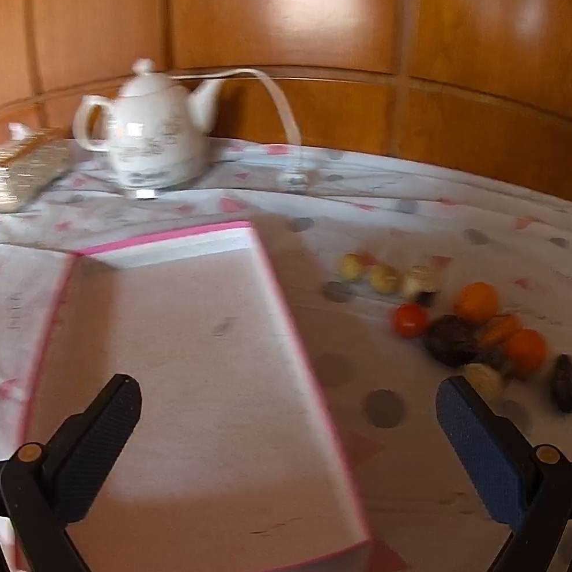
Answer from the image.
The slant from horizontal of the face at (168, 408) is 1 degree.
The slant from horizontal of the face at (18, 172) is 88 degrees.
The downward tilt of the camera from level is 41 degrees.
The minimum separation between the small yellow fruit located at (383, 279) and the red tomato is 0.033 m.
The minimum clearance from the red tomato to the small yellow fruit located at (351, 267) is 0.055 m.
